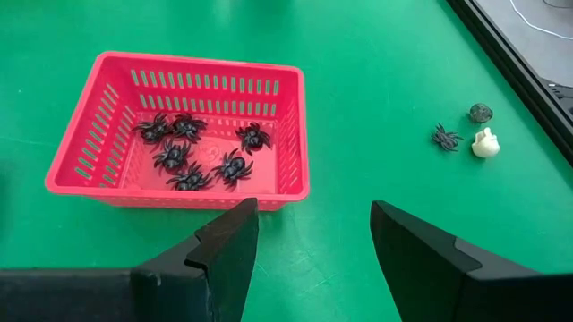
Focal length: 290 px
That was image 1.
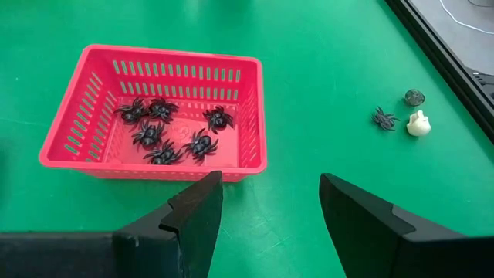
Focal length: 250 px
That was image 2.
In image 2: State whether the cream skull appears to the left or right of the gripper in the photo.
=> Right
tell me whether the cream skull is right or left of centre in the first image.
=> Right
